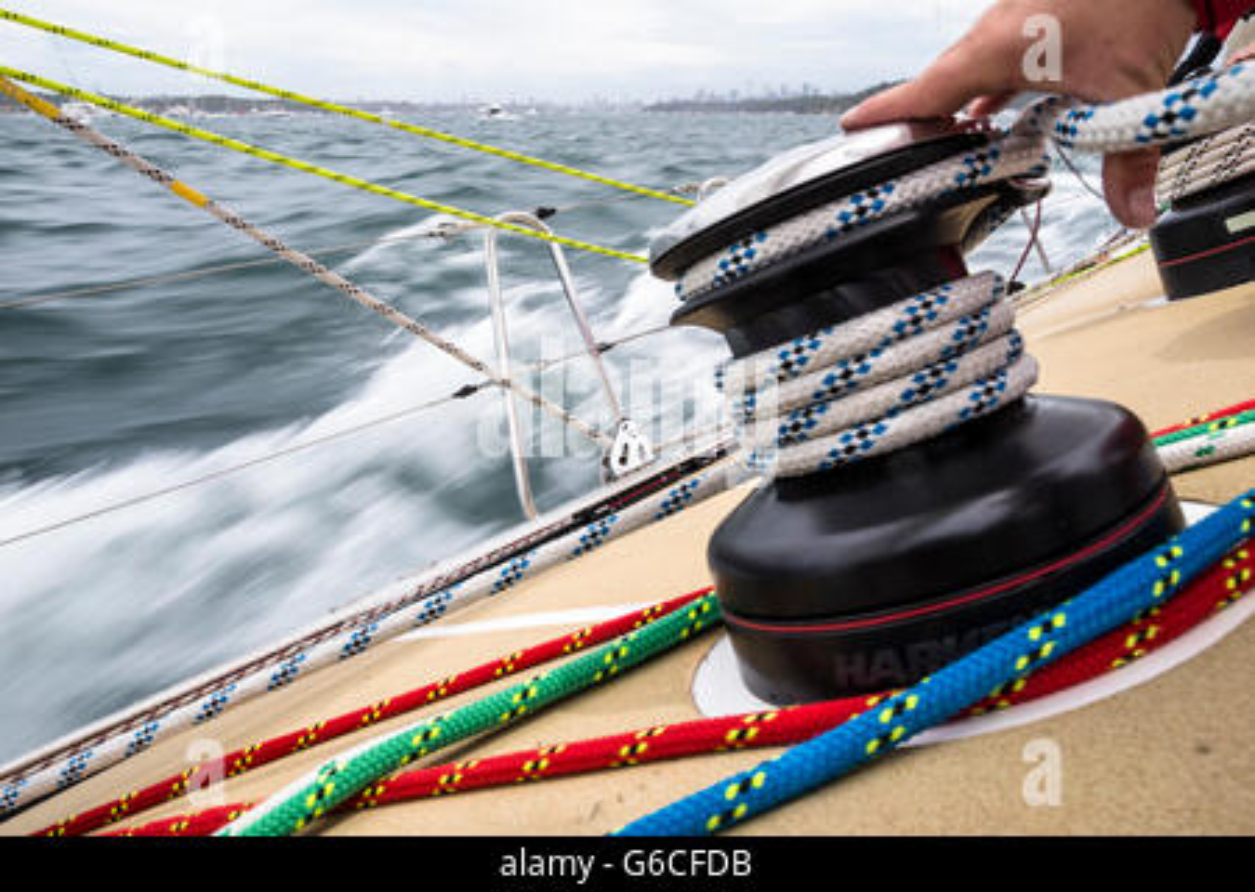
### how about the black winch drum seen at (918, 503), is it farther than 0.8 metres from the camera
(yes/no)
no

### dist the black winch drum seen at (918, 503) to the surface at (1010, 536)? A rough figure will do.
approx. 0.04 metres

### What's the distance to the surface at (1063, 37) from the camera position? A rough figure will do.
approx. 0.49 metres

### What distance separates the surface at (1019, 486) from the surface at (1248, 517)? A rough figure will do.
approx. 0.09 metres

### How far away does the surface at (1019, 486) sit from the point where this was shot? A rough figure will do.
approx. 0.51 metres

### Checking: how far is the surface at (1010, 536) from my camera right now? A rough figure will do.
approx. 0.50 metres

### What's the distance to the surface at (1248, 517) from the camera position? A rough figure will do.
approx. 0.50 metres

